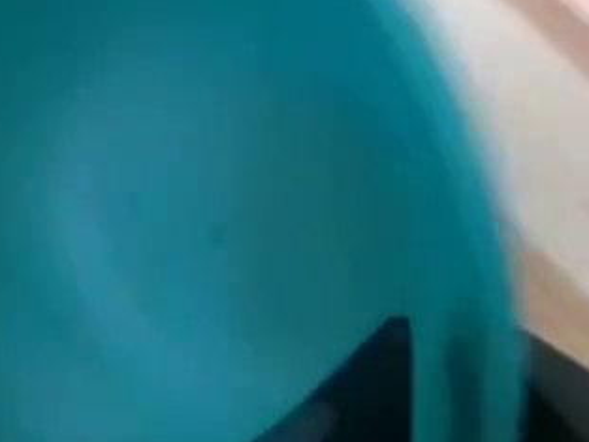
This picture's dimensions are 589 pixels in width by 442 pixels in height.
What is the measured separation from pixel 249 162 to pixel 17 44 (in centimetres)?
5.4

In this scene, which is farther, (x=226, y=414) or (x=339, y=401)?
(x=226, y=414)

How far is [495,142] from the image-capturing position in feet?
0.42

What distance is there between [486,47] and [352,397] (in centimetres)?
9.0

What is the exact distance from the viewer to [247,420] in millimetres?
140

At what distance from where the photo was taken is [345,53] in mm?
122

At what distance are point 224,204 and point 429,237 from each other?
52mm

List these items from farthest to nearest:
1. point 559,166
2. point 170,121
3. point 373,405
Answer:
point 170,121
point 559,166
point 373,405

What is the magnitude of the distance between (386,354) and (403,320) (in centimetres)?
1.7

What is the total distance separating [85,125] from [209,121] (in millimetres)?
29

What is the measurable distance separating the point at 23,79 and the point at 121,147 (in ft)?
0.08

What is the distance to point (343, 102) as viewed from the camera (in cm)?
12.8

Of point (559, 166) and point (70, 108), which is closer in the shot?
point (559, 166)

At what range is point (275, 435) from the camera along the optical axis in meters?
0.07

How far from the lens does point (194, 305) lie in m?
0.15

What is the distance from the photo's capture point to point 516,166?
0.420ft

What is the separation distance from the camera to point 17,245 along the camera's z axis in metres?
0.15

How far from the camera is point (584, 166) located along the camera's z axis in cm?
12.2

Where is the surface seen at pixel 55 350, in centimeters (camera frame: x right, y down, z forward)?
(-5.4, 3.0, 14.8)

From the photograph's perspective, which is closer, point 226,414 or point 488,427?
point 488,427

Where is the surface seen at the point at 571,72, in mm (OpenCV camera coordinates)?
(59, -32, 123)

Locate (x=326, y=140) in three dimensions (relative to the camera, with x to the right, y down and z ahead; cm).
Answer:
(0.7, -1.7, 13.2)

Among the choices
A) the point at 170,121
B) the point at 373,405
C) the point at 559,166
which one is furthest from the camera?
the point at 170,121
